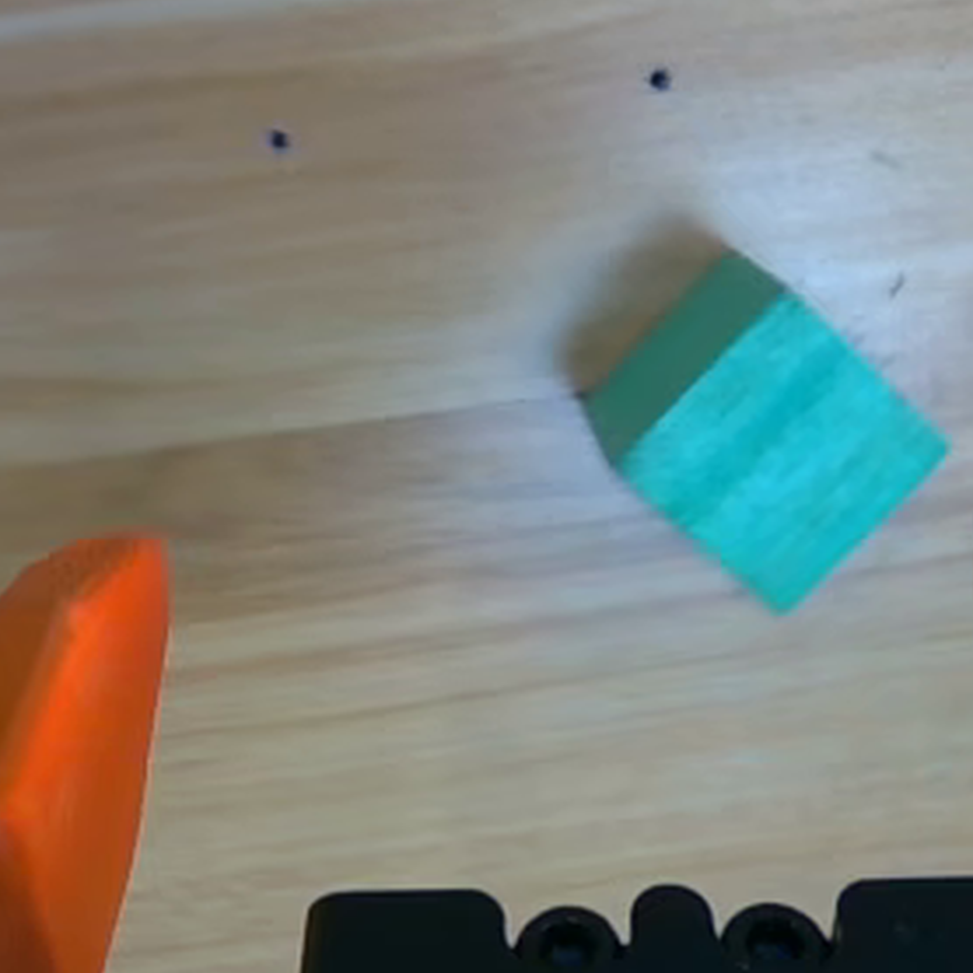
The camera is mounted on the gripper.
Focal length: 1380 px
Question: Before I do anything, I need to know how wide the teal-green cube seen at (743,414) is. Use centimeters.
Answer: Just about 5.1 cm.

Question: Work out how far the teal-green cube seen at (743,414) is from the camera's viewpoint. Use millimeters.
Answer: It's 218 mm away.

